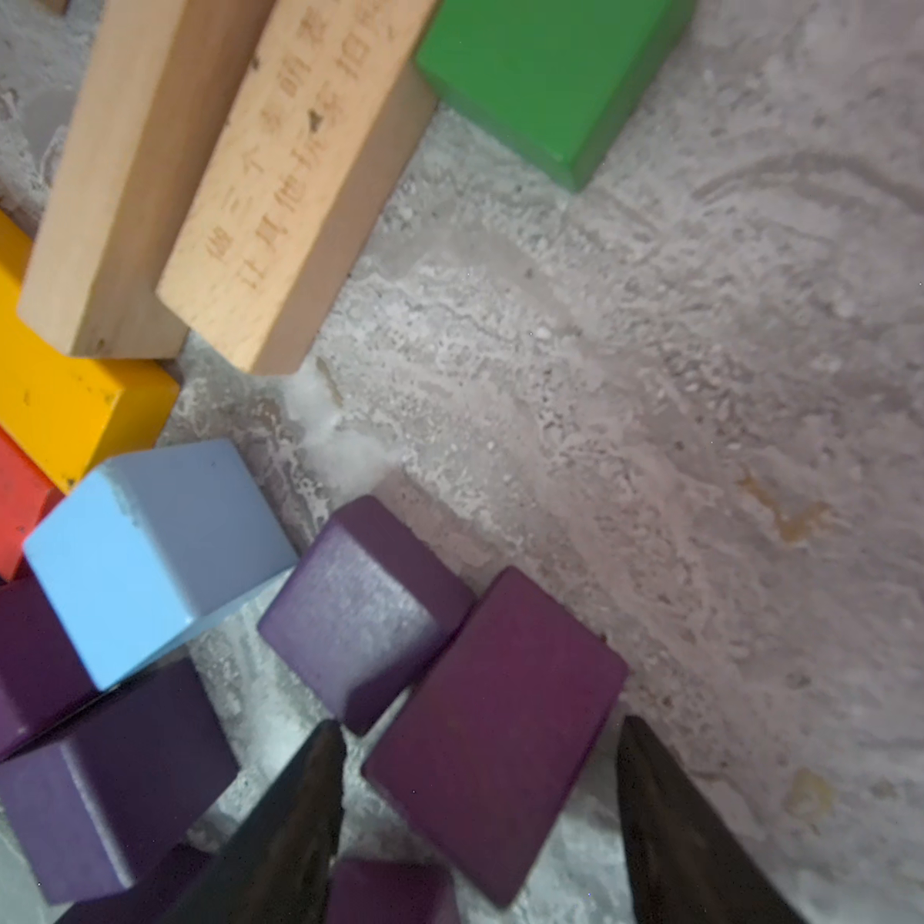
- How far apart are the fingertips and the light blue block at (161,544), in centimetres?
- About 6.5cm.
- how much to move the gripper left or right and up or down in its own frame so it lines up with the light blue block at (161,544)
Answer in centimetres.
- 5.3cm left / 3.6cm up.
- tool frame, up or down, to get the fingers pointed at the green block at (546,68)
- Up.
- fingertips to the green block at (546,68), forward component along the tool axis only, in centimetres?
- About 2.5cm.
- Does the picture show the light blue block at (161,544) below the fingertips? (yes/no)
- No.
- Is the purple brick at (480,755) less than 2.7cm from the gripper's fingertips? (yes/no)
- Yes.
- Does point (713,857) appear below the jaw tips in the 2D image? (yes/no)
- Yes.
